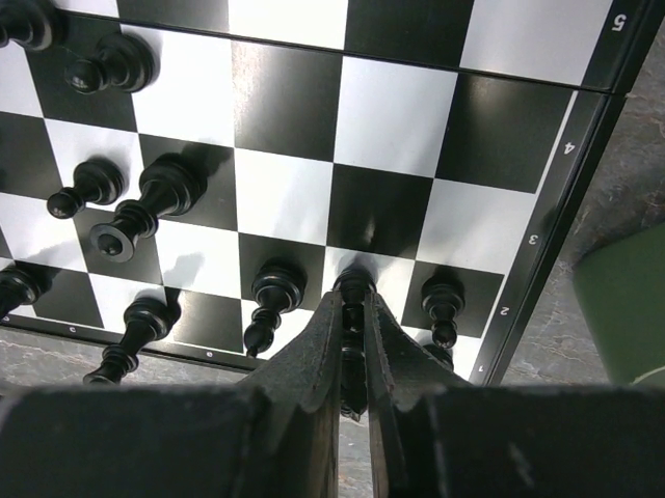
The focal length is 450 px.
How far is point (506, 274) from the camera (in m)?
0.156
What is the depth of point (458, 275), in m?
0.158
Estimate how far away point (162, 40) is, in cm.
12.5
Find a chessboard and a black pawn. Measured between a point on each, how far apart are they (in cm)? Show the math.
Chessboard: pixel (393, 125), depth ≈ 13.1 cm
Black pawn: pixel (100, 184), depth ≈ 14.6 cm
Offset across the image ≈ 9.6 cm
Depth offset = 14.6 - 13.1 = 1.5 cm
Straight-line distance = sqrt(offset across the image^2 + depth offset^2) = sqrt(9.6^2 + 1.5^2) = 9.7 cm
